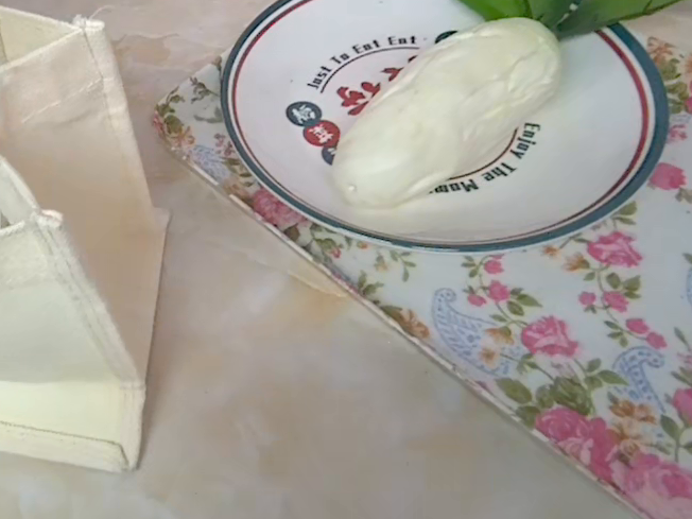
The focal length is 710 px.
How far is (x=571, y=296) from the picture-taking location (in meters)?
0.354

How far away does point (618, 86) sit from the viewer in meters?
0.399

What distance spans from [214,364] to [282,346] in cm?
3.1

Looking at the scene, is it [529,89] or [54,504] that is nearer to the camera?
[54,504]

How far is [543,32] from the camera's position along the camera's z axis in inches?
15.05

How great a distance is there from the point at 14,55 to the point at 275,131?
0.544 feet

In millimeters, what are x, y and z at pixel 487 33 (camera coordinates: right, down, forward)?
(61, -101, 371)

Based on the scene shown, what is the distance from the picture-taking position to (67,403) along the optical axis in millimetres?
288

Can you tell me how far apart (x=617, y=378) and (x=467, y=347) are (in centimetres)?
5.3

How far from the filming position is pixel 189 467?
294 millimetres

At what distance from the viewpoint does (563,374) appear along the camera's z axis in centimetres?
33.4

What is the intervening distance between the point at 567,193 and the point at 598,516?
12.6 cm

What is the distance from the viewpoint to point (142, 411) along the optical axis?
291 mm

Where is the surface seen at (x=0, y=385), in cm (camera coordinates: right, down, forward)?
(-14.4, 5.2, 28.1)

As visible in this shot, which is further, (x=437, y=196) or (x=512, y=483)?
(x=437, y=196)

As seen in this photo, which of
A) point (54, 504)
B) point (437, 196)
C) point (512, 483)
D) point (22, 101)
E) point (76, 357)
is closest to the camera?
point (22, 101)

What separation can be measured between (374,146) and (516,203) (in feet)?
0.230

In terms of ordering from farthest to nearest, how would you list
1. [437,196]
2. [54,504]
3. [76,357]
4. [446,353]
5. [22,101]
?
1. [437,196]
2. [446,353]
3. [54,504]
4. [76,357]
5. [22,101]

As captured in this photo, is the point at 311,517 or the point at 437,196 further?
the point at 437,196

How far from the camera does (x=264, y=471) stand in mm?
298

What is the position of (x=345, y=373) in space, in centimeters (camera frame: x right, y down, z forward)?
(-0.4, 4.4, 32.6)

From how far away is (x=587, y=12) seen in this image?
0.414 meters

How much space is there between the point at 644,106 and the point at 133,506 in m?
0.285
